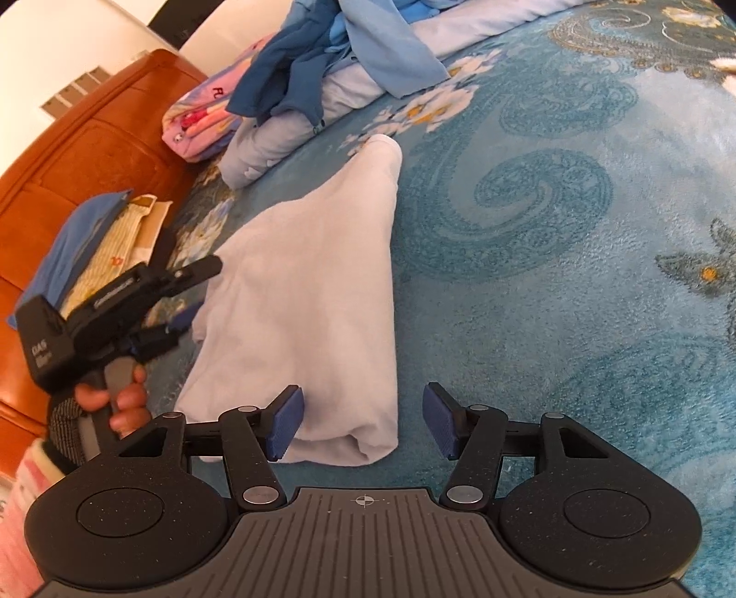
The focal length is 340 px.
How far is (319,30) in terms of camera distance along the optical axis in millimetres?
375

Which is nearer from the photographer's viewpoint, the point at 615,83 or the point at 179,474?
the point at 179,474

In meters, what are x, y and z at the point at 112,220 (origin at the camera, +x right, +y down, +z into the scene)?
(-0.542, -0.205, 0.572)

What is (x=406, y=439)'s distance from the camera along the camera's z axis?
15.0cm

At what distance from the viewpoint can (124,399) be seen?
0.665ft

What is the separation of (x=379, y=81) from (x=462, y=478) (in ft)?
1.483

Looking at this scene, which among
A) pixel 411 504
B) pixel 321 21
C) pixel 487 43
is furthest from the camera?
pixel 321 21

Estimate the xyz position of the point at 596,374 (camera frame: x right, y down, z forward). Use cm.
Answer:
(9.1, 2.3, 11.1)

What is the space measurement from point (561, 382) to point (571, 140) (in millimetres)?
158

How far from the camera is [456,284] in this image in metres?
0.180

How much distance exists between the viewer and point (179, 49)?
4.017ft

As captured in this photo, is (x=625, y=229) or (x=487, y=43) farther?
(x=487, y=43)

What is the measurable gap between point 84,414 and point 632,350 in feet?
1.086

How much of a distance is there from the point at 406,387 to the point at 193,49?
6.619 feet

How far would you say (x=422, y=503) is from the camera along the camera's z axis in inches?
2.18

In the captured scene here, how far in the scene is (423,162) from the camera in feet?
0.863

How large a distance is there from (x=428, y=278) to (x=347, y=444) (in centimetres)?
10.3

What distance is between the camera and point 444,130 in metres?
0.270

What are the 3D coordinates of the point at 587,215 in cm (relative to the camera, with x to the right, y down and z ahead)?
(11.3, -5.1, 14.4)

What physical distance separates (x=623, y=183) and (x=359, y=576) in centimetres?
20.0

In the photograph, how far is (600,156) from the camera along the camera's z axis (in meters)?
0.151

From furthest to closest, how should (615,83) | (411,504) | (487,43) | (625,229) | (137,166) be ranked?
(137,166) > (487,43) > (615,83) > (625,229) > (411,504)

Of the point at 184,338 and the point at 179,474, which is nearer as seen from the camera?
the point at 179,474
